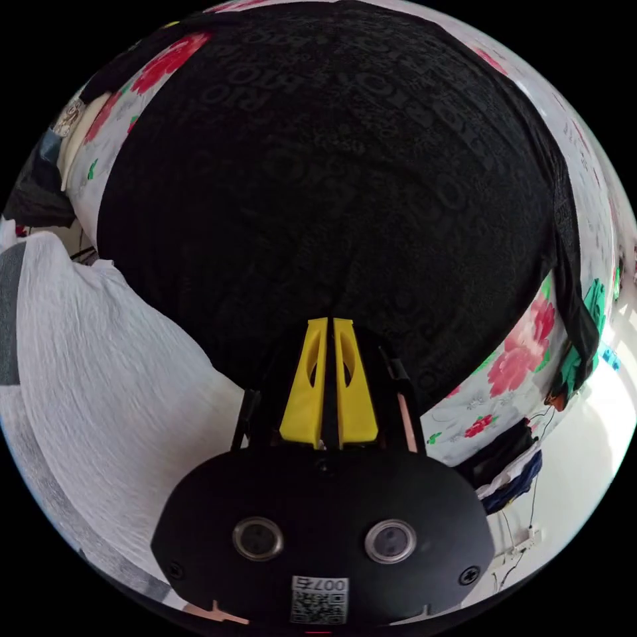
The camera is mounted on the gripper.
Point <450, 231> — depth? about 13.8 cm
Point <361, 163> — depth? about 12.2 cm
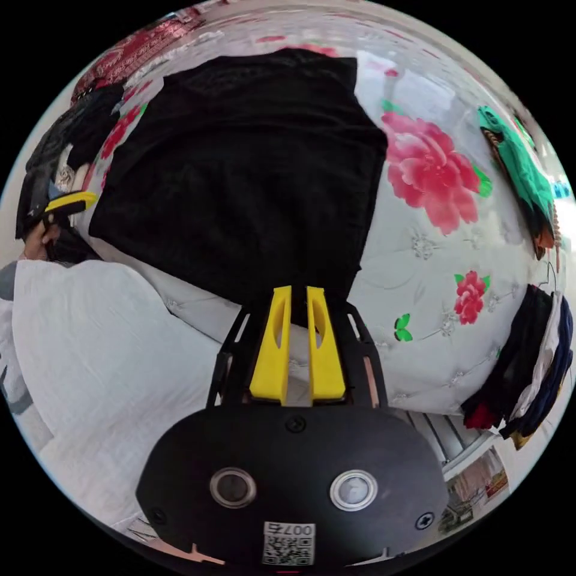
Point <348, 207> — depth? about 14.2 cm
Point <332, 179> — depth? about 13.9 cm
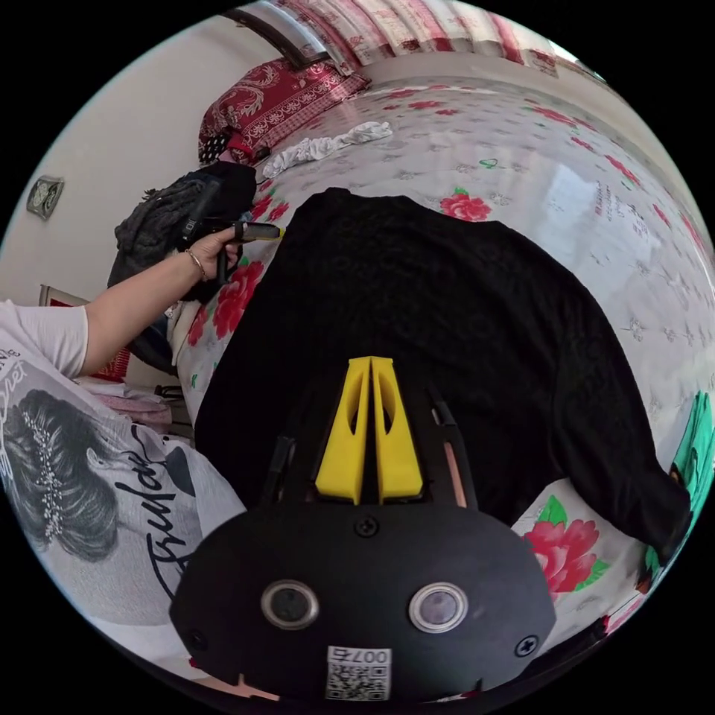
Point <281, 222> — depth? about 41.0 cm
Point <362, 339> — depth? about 25.2 cm
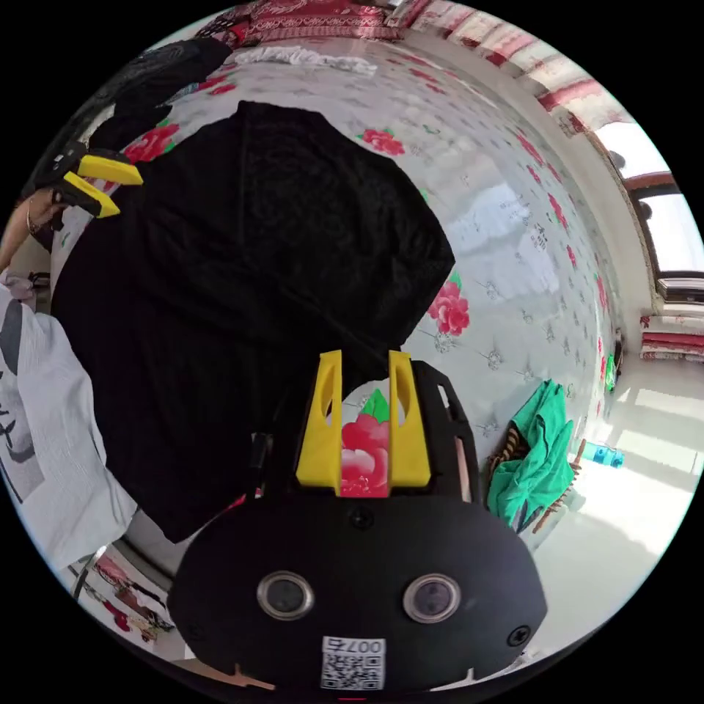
Point <349, 205> — depth? about 20.8 cm
Point <237, 200> — depth? about 17.3 cm
